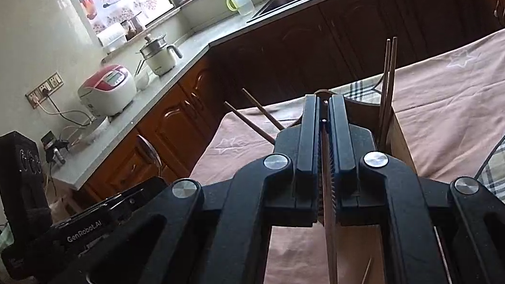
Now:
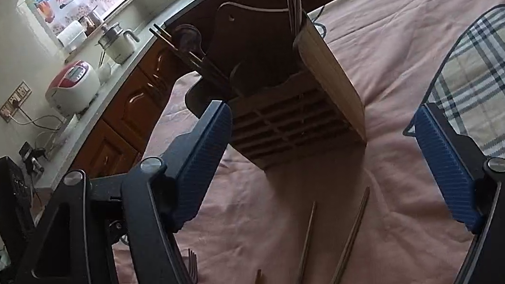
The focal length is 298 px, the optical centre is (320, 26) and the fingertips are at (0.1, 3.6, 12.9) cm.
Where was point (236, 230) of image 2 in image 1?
[292, 272]
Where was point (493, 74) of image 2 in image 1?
out of view
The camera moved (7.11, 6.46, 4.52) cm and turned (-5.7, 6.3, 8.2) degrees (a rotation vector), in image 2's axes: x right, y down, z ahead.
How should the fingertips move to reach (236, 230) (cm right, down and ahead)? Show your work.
In image 1: (292, 272)
Lens distortion: too large to triangulate
Depth: about 26.8 cm
Right of the camera: about -9.5 cm
Down from the camera: about 23.1 cm
Offset = (right, down, depth) - fingertips = (-9.5, 23.1, 26.8) - (0.1, 3.6, 12.9) = (-9.6, 19.5, 13.9) cm
Is that point where the fingertips would close? no
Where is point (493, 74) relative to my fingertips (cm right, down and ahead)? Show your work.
In image 1: out of view, so can't triangulate
Depth: about 25.8 cm
Right of the camera: about 17.3 cm
Down from the camera: about 4.9 cm
Offset = (right, down, depth) - fingertips = (17.3, 4.9, 25.8) - (0.1, 3.6, 12.9) = (17.2, 1.3, 12.9) cm
Is that point where the fingertips would close? no
